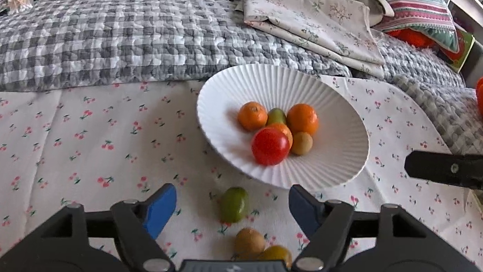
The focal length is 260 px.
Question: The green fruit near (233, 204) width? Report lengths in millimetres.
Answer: 26 millimeters

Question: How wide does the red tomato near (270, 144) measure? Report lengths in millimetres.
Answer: 38 millimeters

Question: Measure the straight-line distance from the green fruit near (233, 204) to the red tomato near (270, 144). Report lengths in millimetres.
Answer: 67 millimeters

